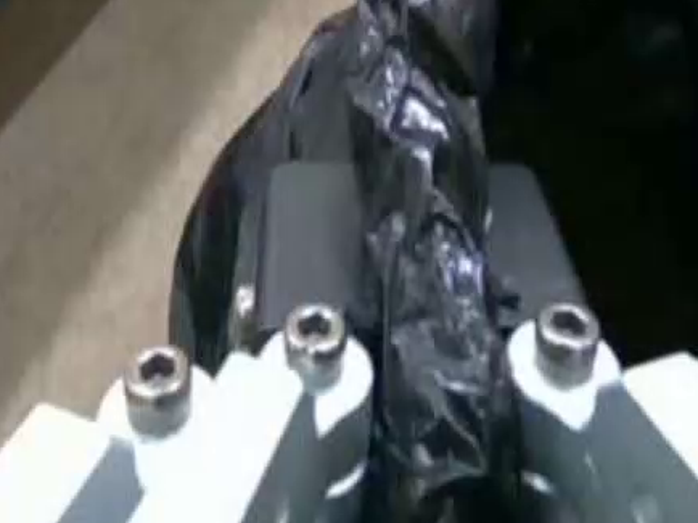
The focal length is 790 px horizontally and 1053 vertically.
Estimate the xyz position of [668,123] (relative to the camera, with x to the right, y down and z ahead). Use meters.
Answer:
(0.084, -0.028, 0.208)

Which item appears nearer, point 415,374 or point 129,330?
point 415,374

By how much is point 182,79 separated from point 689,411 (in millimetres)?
715

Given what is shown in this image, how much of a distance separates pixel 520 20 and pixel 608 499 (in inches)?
4.29

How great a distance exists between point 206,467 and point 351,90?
0.168 feet

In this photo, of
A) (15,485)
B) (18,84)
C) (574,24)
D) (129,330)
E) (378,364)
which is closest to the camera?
(15,485)

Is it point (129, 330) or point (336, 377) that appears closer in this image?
point (336, 377)

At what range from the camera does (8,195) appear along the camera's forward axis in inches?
26.14

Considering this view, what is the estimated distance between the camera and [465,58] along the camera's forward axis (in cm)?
11.3

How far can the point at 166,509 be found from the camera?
74mm

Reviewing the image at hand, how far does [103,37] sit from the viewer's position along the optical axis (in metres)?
0.782

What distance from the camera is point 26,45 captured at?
0.771 m

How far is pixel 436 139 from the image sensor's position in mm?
106

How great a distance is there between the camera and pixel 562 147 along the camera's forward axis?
0.209 m

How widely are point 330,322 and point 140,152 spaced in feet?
2.075

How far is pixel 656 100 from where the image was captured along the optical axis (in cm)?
20.5

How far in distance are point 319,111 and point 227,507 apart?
70 mm

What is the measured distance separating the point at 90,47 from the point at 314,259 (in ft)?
2.407

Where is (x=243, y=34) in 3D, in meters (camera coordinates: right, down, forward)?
(-0.109, -0.175, 0.792)

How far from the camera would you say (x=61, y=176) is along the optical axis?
2.223 feet

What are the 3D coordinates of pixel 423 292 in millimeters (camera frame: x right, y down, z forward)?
(9, 3, 98)

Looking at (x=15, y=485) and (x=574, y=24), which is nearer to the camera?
(x=15, y=485)

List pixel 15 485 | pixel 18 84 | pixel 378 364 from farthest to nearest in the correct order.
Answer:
pixel 18 84, pixel 378 364, pixel 15 485
